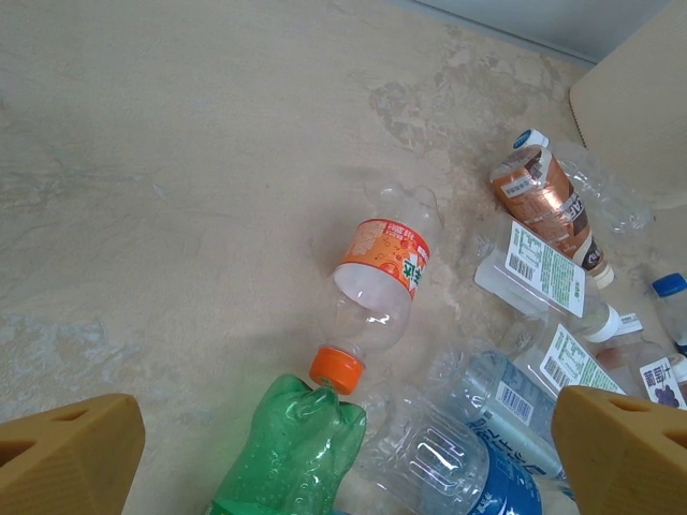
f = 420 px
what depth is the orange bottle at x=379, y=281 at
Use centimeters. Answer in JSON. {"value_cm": 27.1}
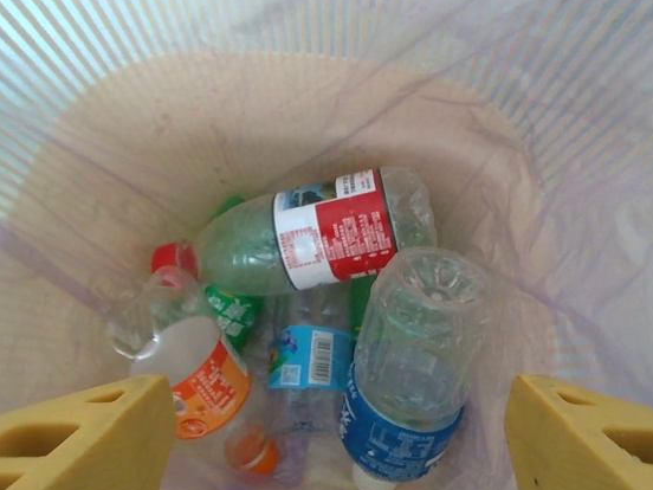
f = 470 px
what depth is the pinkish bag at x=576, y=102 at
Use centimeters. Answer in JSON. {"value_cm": 15.2}
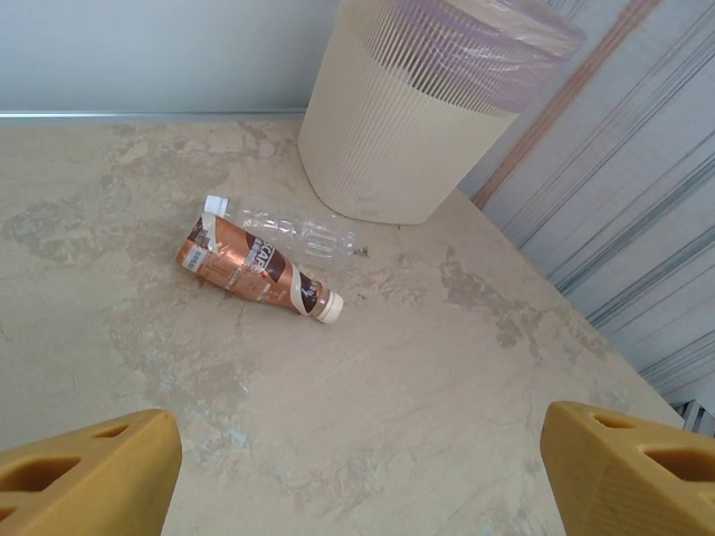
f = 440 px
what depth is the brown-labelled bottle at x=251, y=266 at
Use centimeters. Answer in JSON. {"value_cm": 39.8}
